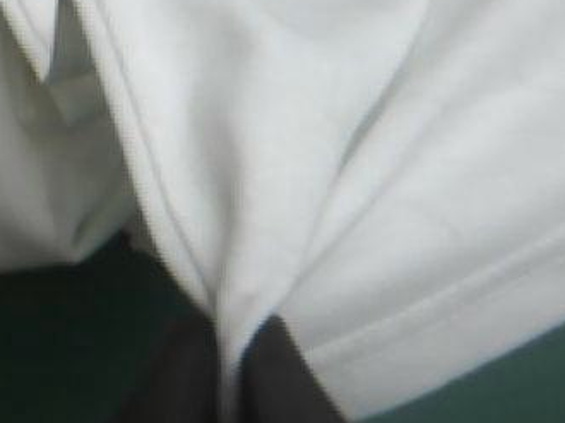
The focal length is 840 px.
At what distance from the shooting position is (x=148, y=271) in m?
0.24

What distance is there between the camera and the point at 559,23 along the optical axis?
0.23 m

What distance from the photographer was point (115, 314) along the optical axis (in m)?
0.24

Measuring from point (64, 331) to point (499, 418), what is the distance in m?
0.13

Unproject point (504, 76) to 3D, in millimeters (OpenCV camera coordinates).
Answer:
(58, -36, 227)

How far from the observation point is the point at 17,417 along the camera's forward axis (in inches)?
9.14

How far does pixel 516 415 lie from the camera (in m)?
0.26

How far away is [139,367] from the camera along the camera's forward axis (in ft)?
0.79

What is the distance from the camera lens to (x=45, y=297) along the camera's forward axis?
235 millimetres

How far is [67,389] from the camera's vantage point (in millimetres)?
235

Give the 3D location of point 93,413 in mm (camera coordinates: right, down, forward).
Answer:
(-53, 56, 237)

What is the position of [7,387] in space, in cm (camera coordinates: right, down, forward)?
(-7.5, 4.8, 23.1)

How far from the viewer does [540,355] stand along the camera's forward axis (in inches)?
10.44
